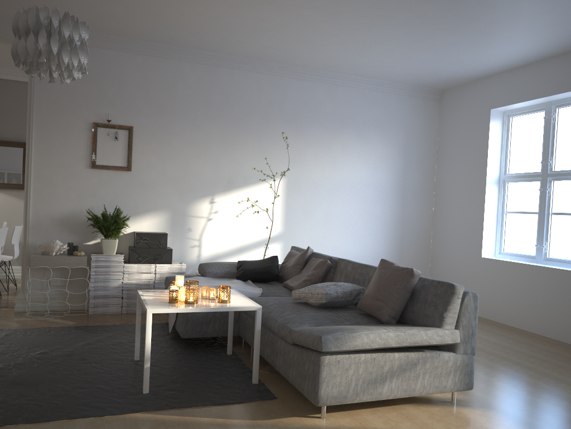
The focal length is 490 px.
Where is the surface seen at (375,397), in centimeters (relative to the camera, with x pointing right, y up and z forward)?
(50, -98, 275)

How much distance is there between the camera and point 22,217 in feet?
22.1

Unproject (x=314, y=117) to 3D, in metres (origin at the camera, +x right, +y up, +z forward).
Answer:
(0.35, 1.25, 5.93)

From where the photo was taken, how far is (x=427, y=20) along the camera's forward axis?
4188 millimetres

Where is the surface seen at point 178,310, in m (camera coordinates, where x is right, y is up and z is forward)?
(-0.65, -0.53, 2.98)

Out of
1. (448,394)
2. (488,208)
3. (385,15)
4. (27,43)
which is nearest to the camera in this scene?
(27,43)

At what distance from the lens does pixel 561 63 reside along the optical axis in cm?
486

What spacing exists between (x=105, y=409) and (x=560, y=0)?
4156mm

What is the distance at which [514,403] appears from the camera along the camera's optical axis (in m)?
3.09

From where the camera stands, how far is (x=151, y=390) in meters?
2.98

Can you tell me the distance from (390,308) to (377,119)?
3.66 m

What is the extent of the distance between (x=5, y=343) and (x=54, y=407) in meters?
1.43

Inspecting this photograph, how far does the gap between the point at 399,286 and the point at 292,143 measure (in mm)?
3086

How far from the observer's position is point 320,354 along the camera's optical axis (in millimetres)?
2626

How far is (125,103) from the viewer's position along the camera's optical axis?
515 cm

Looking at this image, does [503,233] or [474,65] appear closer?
[474,65]

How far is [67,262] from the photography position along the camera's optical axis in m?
4.72

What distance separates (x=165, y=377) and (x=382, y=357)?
141 centimetres

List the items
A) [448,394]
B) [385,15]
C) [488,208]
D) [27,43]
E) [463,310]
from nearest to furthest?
[27,43] → [463,310] → [448,394] → [385,15] → [488,208]

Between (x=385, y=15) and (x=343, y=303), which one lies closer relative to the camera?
(x=343, y=303)

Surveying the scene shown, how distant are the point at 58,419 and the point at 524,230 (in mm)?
4941

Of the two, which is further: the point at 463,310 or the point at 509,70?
the point at 509,70

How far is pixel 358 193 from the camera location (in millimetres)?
6189
